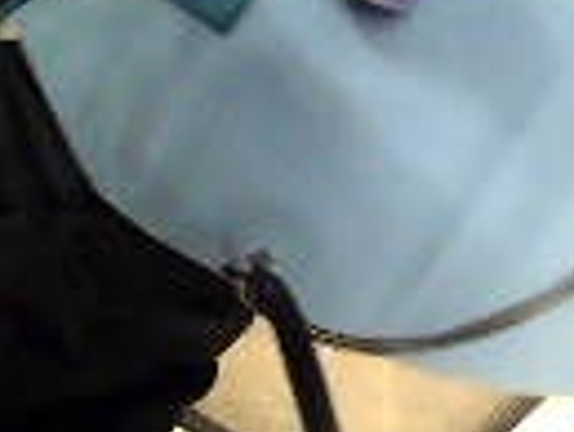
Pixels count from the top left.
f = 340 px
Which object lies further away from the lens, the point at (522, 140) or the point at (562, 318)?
The point at (562, 318).
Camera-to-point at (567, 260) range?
0.178 metres.
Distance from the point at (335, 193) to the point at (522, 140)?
0.113 metres.
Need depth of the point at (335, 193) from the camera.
0.187 metres.
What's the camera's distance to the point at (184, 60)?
0.180 metres.
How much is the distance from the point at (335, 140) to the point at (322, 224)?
0.046 metres.
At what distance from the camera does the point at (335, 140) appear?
0.179 metres.
